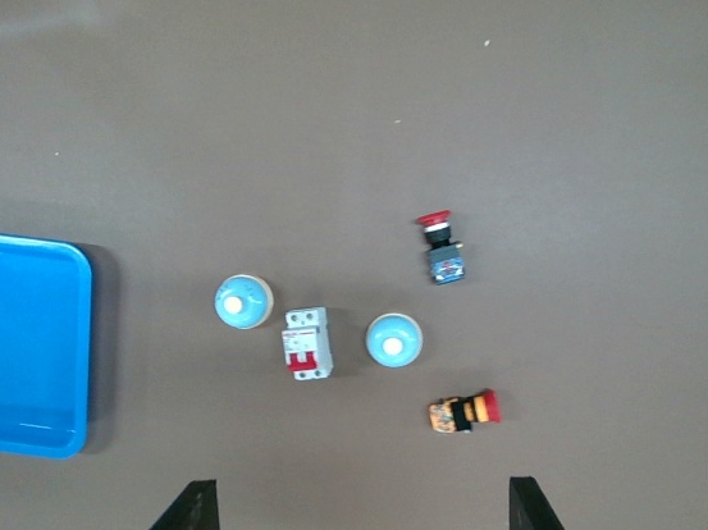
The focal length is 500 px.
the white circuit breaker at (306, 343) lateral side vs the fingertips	Left
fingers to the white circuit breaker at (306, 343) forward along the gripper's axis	364 millimetres
